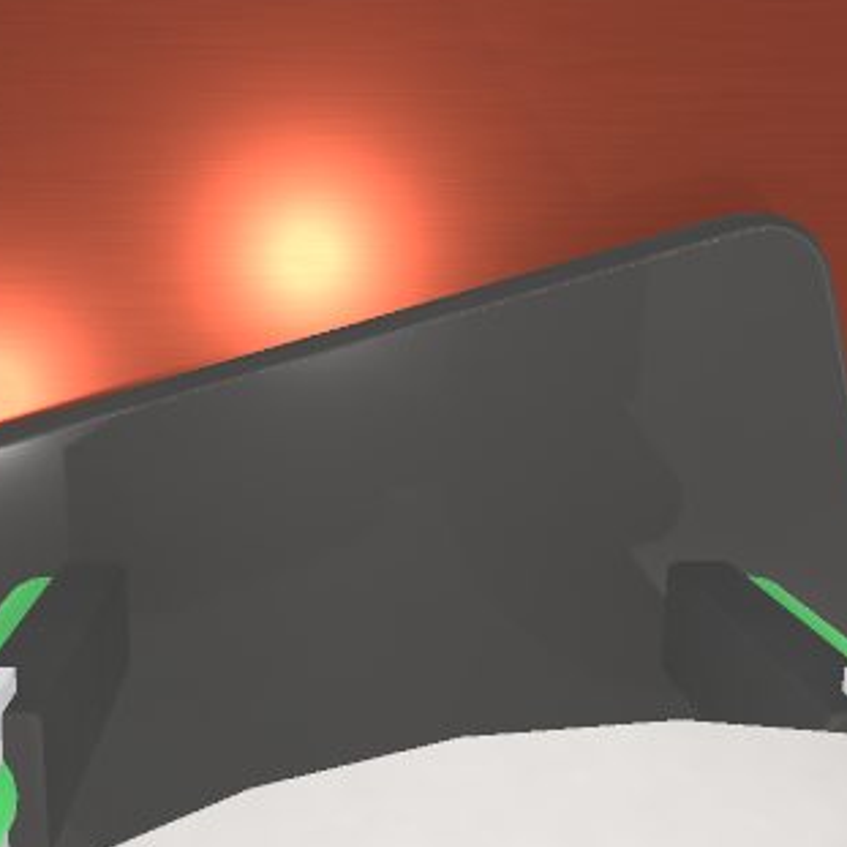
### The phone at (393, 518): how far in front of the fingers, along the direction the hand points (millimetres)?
11

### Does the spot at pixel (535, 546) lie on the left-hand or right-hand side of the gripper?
right

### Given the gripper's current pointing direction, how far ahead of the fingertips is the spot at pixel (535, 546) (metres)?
0.011

